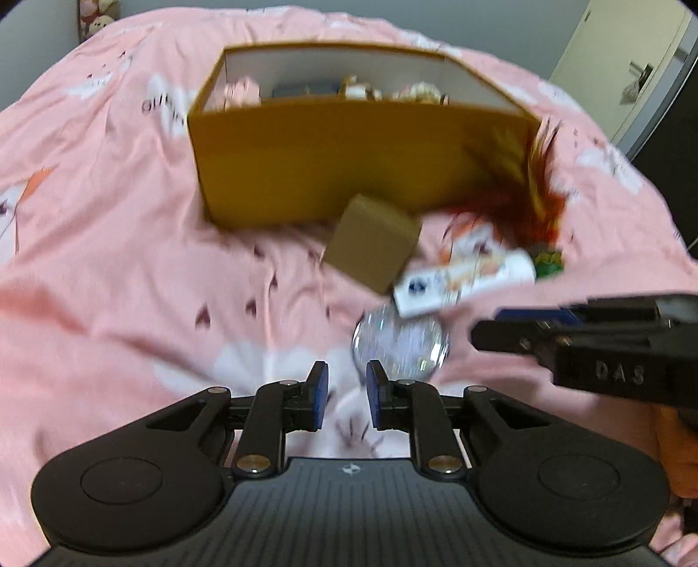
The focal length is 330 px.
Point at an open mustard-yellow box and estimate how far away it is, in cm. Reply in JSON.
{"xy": [331, 161], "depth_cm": 23.6}
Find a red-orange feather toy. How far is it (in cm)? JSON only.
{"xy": [523, 196], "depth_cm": 25.0}
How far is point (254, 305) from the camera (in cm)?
22.3
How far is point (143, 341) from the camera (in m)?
0.155
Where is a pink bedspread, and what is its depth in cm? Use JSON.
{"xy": [130, 261], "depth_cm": 19.1}
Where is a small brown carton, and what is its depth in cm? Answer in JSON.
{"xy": [371, 242], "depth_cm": 24.3}
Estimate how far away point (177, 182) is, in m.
0.272
